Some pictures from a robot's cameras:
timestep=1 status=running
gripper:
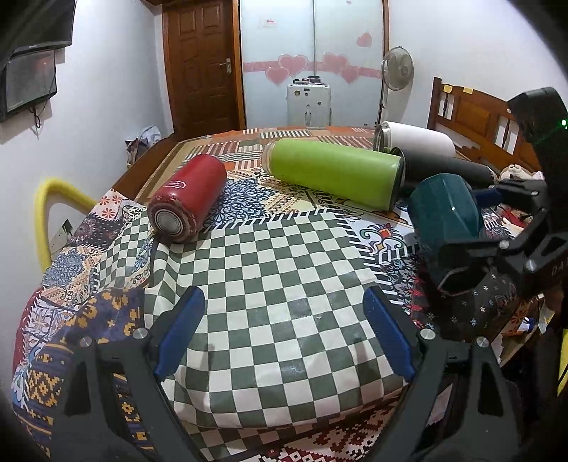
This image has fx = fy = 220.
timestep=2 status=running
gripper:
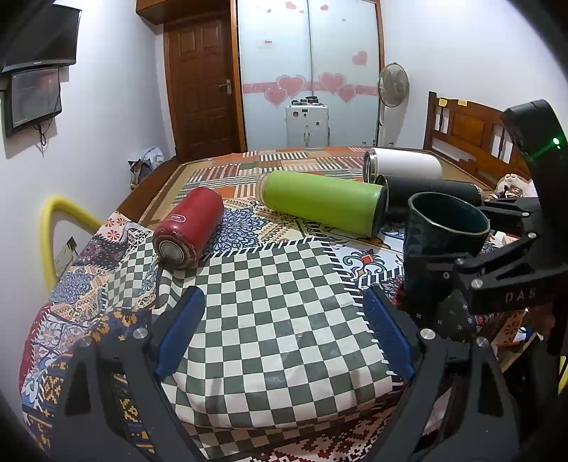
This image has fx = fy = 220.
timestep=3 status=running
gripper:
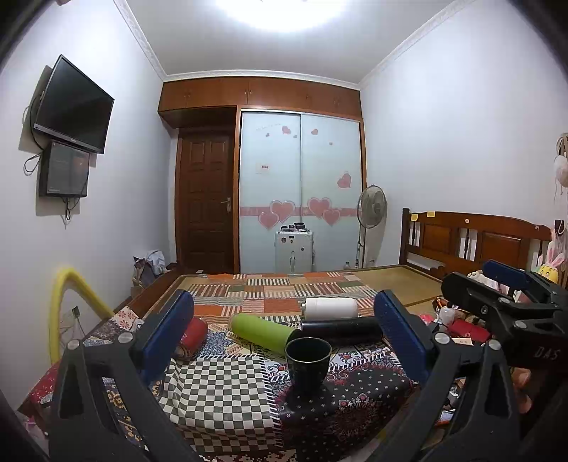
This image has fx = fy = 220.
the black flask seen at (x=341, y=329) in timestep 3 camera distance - 0.423 m
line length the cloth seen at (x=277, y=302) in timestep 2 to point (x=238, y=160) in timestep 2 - 1.142 m
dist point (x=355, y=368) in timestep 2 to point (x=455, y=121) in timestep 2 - 1.725 m
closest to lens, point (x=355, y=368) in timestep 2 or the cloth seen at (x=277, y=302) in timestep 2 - point (x=355, y=368) in timestep 2
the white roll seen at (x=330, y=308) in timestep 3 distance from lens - 0.490 m
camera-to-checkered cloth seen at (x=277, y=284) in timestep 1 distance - 0.164 m
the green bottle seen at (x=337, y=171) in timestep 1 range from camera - 0.229 m
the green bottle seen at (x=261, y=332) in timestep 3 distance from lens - 0.424 m
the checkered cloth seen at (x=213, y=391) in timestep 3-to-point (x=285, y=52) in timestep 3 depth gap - 1.486 m
